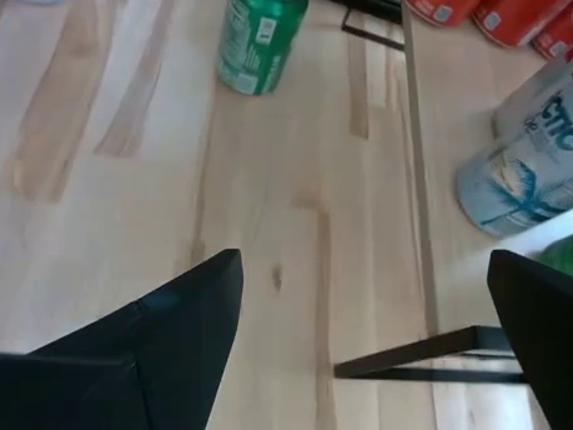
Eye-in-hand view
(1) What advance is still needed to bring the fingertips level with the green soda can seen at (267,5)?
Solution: ~0.247 m
